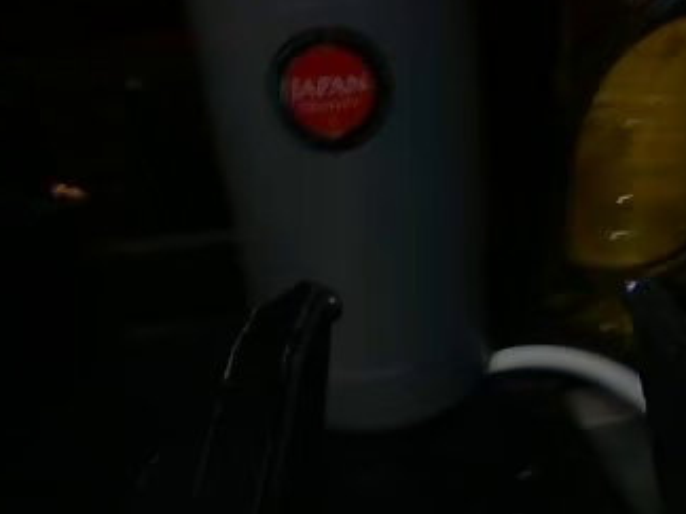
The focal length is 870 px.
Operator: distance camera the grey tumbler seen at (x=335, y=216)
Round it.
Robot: The grey tumbler seen at (x=335, y=216) sits about 34 cm away.
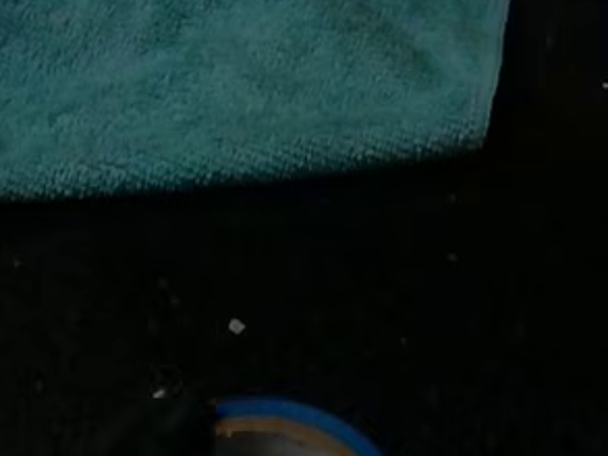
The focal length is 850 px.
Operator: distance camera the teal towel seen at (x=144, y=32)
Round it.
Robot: The teal towel seen at (x=144, y=32) sits about 27 cm away.
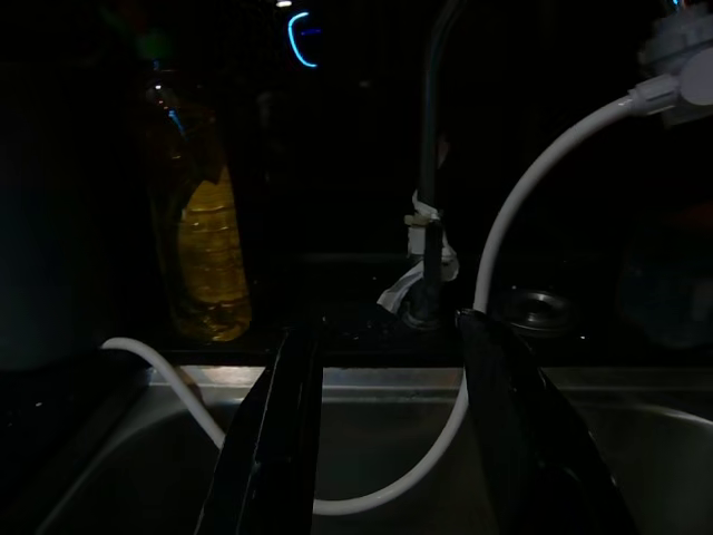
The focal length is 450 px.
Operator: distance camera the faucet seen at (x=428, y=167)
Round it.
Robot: The faucet seen at (x=428, y=167) sits about 38 cm away.
